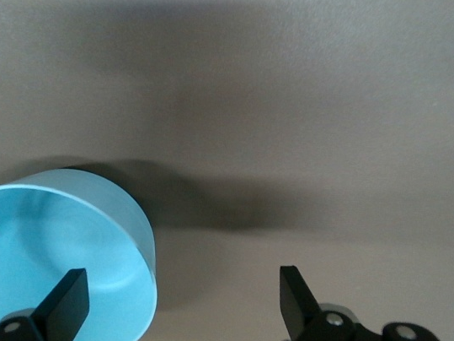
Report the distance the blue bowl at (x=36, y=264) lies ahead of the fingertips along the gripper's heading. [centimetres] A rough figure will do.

About 6 cm, forward only.

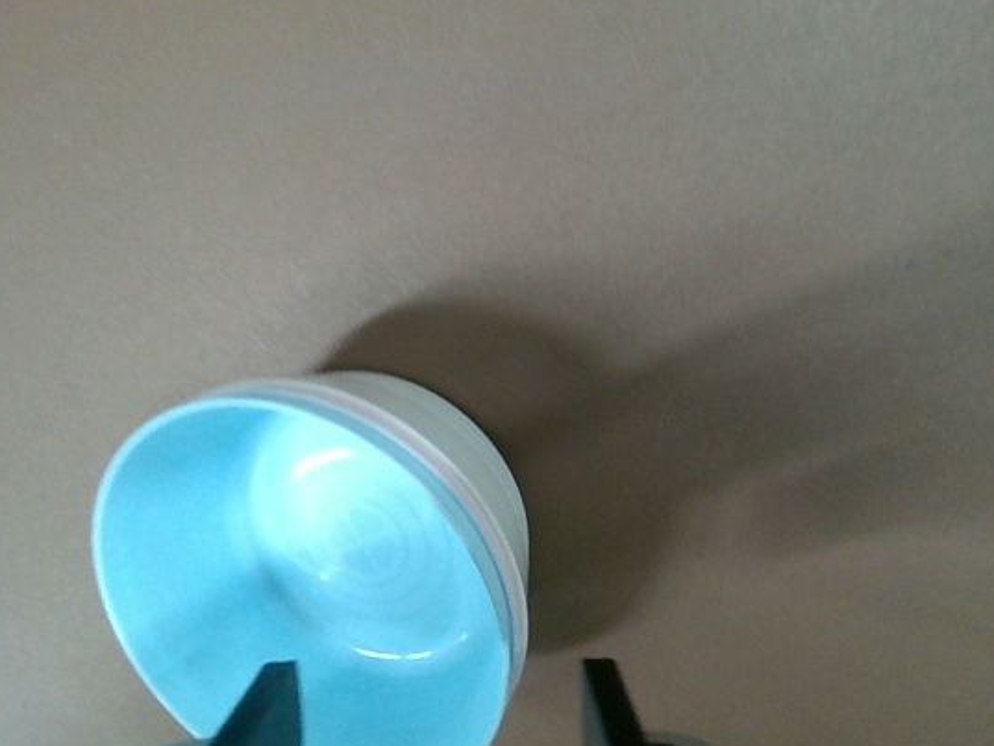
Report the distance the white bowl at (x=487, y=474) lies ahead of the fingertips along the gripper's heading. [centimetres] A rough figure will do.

About 3 cm, forward only.

